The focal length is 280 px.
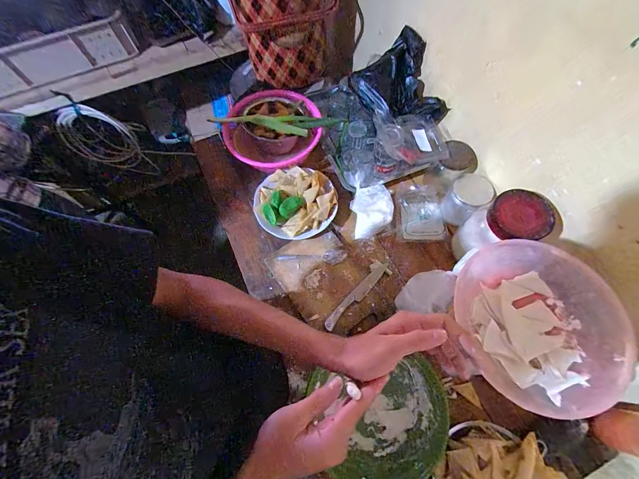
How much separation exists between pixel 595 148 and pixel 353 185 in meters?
0.434

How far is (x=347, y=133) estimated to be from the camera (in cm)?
74.4

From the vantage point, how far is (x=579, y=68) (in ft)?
1.395

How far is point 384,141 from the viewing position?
0.699 meters

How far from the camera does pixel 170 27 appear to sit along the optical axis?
1.000m

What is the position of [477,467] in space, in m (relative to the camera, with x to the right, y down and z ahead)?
(0.250, 0.360, 0.450)

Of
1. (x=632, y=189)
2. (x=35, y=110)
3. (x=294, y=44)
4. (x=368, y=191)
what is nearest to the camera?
(x=632, y=189)

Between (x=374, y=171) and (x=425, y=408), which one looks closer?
(x=425, y=408)

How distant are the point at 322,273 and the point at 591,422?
22.10 inches

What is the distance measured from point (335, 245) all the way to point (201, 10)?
3.336 feet

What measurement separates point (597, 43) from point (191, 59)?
1.223 meters

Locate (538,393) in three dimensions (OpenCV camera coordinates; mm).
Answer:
(269, 188, 348)

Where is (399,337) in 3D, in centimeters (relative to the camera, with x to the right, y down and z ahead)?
(8.3, 10.1, 29.3)

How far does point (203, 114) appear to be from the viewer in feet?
4.528

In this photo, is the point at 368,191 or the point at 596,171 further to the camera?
the point at 368,191

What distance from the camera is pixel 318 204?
0.686 meters

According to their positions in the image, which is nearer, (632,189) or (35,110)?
(632,189)

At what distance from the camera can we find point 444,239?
683 millimetres

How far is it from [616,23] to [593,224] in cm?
29.0

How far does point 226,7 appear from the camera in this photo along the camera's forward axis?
3.255 feet

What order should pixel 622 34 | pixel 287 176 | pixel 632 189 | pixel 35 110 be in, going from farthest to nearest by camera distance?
pixel 35 110, pixel 287 176, pixel 632 189, pixel 622 34

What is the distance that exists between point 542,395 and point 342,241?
455mm

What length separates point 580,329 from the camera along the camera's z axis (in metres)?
0.388
